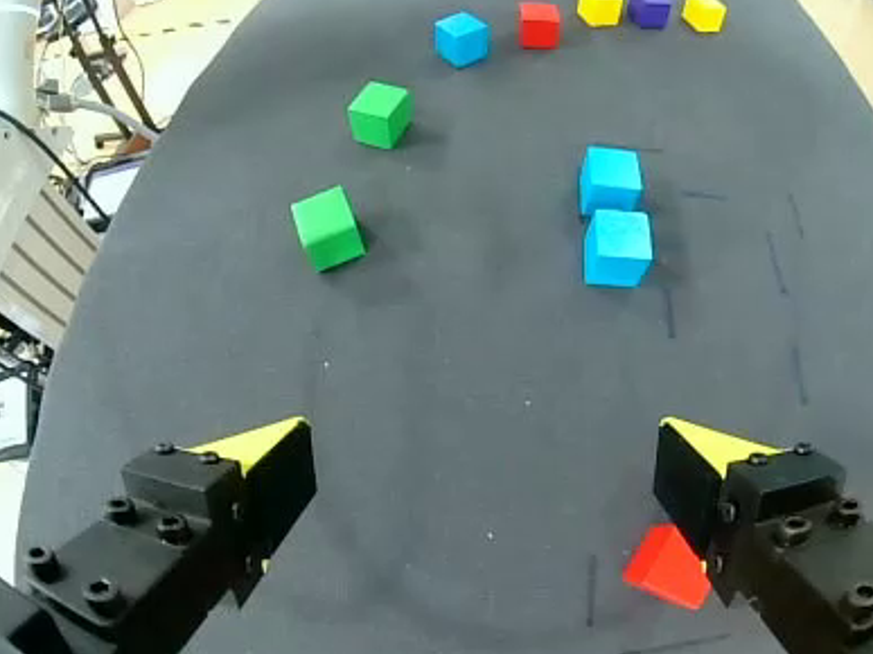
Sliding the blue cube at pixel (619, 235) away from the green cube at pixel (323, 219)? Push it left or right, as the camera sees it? right
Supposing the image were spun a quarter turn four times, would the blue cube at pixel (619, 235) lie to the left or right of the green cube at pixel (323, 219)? right
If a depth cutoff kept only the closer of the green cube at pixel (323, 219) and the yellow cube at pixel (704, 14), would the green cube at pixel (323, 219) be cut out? no
